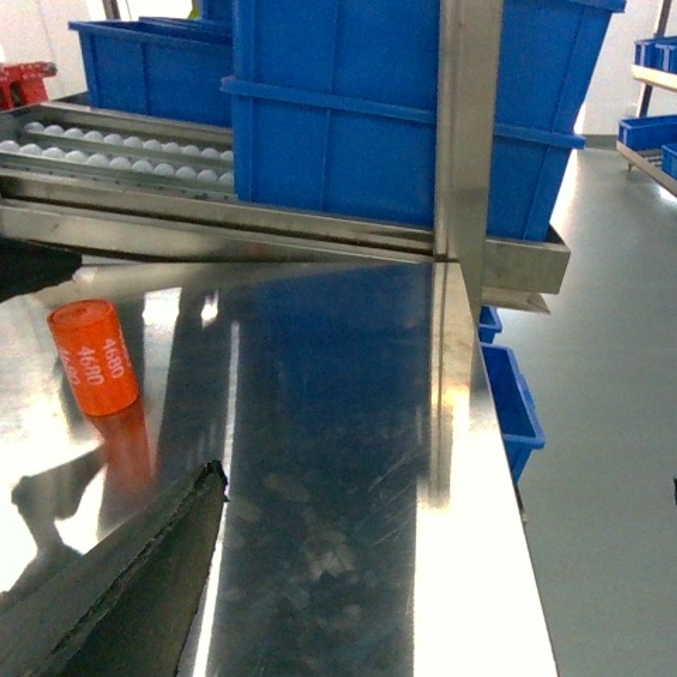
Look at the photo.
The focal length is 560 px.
Q1. how much left or right till im lined up with the capacitor
A1. Left: 245 mm.

Q2. What is the depth gap between the gripper fingertips and the capacitor, along the approach direction only?
A2. 288 mm.

